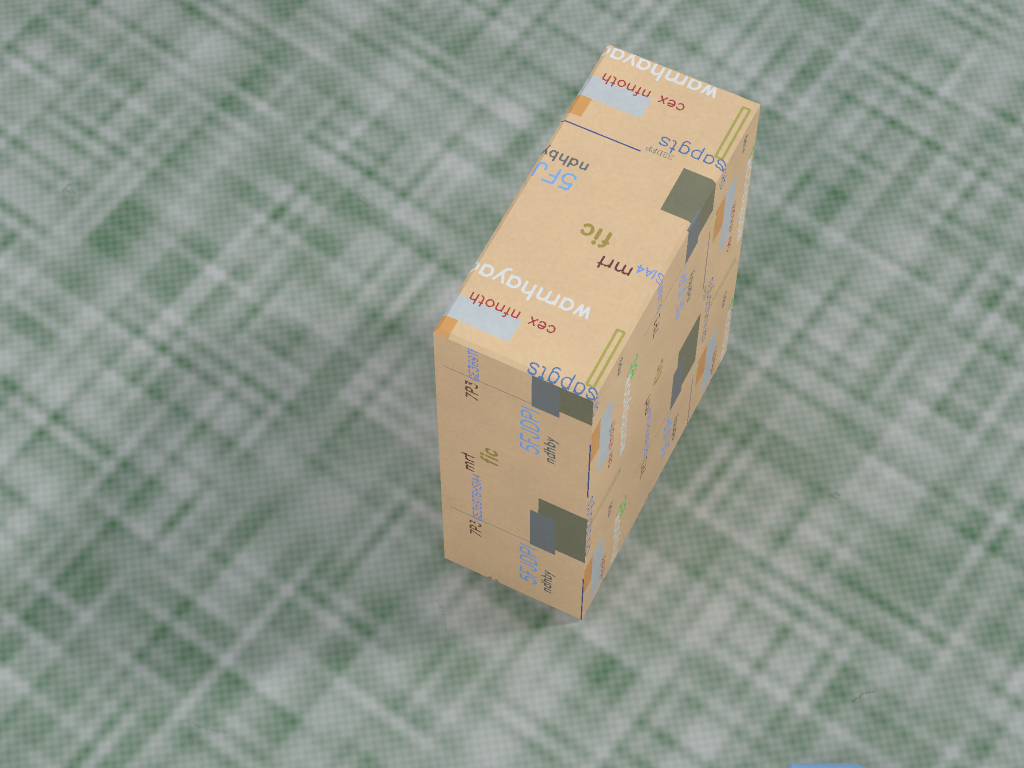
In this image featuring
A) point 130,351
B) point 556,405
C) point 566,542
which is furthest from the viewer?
point 130,351

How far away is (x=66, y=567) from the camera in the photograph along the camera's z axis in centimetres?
52.1

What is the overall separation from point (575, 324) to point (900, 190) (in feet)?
0.481

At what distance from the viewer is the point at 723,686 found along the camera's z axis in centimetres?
50.7

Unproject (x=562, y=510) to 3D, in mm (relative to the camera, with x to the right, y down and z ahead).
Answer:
(9, 24, 478)

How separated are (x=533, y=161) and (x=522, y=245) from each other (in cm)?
12.0

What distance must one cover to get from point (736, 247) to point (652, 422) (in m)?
0.039

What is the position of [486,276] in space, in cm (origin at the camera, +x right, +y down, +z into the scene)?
(-0.4, -1.9, 45.0)

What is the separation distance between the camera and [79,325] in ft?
1.804

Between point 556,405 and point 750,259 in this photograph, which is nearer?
point 556,405

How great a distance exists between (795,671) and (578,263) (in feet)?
0.349

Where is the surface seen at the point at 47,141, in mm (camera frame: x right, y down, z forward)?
(-104, -54, 574)

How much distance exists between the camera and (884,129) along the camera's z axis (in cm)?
57.6

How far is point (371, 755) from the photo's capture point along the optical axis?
500mm

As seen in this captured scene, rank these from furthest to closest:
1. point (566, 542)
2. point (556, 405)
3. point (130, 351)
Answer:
point (130, 351), point (566, 542), point (556, 405)

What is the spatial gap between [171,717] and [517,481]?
8.7cm

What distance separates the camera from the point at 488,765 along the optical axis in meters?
0.499

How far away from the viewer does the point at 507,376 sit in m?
0.446

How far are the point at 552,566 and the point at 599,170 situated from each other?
8.3 cm

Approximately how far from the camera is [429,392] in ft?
1.776

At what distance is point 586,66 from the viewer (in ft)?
1.918

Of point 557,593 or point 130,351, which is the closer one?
point 557,593
